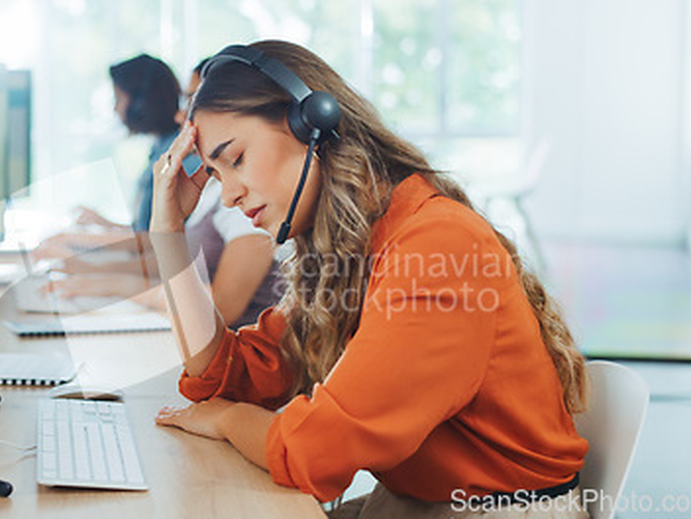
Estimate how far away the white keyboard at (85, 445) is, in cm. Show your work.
Edge pixels: (35, 446), (137, 446)
Physical size ≈ 10.9 cm
Size in the image = 137 - 35 = 102 px
Focal length ≈ 990 px
Distance = focal length * physical size / size in the image = 990 * 10.9 / 102 = 105.8 cm
